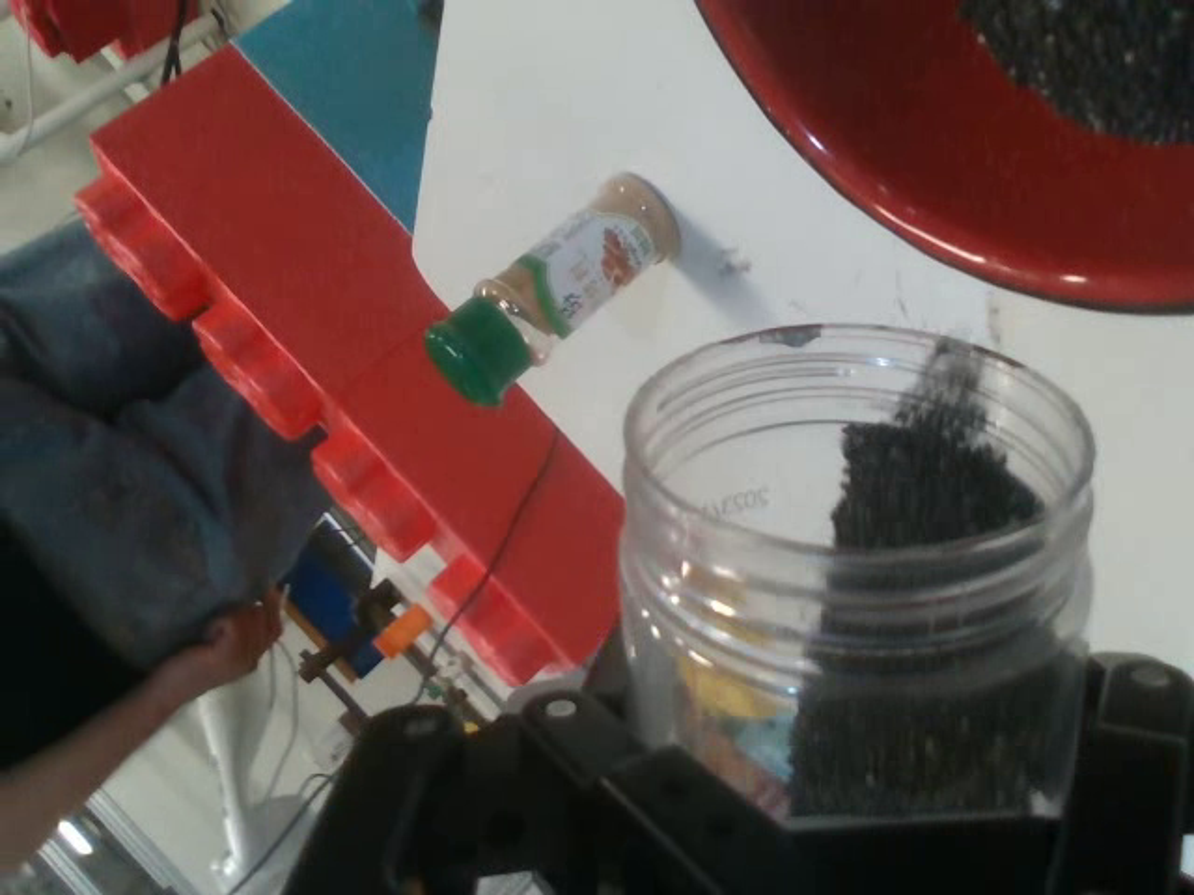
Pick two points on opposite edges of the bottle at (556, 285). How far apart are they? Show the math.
True size ≈ 10.3 cm
Edges: (446, 379), (660, 199)
Size in pixels = √((660 − 446)² + (379 − 199)²) = 280 px
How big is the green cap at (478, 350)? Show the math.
True size ≈ 3.2 cm
Edges: (451, 316), (508, 387)
Size in pixels = √((508 − 451)² + (387 − 316)²) = 91 px
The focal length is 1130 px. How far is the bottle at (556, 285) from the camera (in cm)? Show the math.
Distance from the camera = focal length × true size / size in pixels = 1130 × 10.3 / 280 = 41.6 cm
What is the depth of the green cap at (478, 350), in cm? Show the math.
Distance from the camera = focal length × true size / size in pixels = 1130 × 3.2 / 91 = 39.7 cm
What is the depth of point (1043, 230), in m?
0.22
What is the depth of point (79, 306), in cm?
106.1
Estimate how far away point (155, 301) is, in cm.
97.4
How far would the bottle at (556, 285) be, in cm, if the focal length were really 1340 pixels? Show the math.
Distance from the camera = focal length × true size / size in pixels = 1340 × 10.3 / 280 = 49.3 cm
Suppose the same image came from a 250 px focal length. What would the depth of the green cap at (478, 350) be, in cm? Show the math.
Distance from the camera = focal length × true size / size in pixels = 250 × 3.2 / 91 = 8.8 cm
